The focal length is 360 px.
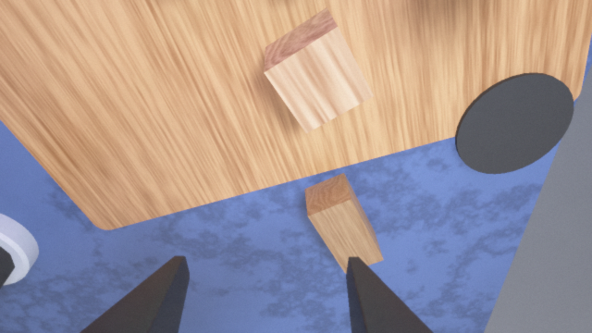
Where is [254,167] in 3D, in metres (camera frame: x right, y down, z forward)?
(-0.035, 0.001, 0.309)

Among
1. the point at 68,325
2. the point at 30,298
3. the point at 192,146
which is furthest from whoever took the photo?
the point at 68,325

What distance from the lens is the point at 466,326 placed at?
475 millimetres

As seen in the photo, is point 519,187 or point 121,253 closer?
point 519,187

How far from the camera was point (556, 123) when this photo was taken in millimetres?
294

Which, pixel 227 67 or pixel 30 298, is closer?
pixel 227 67

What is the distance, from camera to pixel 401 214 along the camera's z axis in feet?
1.150

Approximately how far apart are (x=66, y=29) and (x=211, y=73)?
3.78 inches

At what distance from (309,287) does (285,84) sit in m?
0.271

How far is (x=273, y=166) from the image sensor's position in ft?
1.013

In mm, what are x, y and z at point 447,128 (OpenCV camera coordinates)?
(125, -32, 296)

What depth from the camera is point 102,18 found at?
0.234m

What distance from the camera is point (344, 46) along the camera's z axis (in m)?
0.204

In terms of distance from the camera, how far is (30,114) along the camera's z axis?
0.885 feet

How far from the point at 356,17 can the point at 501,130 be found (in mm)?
157

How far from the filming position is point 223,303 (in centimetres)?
41.9

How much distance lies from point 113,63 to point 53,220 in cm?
17.6
